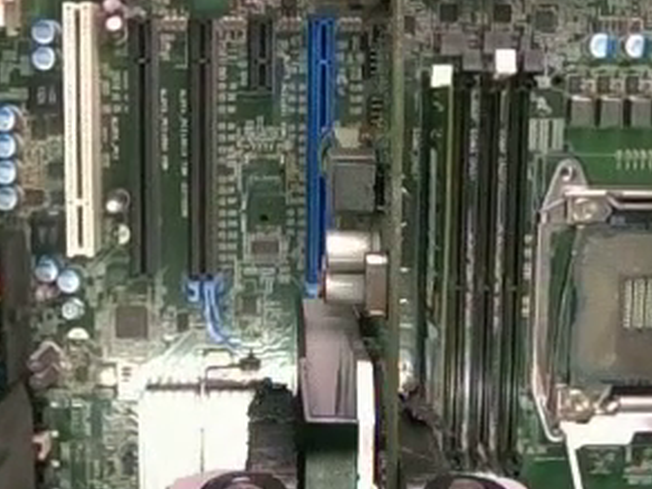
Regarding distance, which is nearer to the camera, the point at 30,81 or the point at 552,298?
the point at 30,81

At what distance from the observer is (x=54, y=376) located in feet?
1.034

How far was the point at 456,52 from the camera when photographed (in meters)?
0.298

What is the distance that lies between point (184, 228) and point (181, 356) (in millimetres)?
46

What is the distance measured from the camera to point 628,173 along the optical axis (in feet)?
1.027

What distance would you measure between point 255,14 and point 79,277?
110 millimetres

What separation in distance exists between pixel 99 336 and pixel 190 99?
0.090 metres

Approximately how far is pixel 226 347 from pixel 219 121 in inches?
3.16

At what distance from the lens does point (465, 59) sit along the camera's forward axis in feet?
0.931

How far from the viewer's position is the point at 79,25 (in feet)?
0.930

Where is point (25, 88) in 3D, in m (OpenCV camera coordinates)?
(-0.103, -0.054, 0.295)

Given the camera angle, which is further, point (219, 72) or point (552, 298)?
point (552, 298)

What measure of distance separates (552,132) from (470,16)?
5.0 cm

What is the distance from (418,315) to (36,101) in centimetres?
15.3

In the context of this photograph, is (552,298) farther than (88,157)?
Yes

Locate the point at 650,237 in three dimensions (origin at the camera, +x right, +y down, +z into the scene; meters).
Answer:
(0.115, -0.003, 0.316)

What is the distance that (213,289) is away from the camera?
307mm

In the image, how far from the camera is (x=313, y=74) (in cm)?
29.8

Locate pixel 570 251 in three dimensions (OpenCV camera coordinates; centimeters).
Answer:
(8.6, 0.2, 31.6)

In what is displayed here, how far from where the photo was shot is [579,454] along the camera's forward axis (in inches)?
13.01

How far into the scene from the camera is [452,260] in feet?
1.021
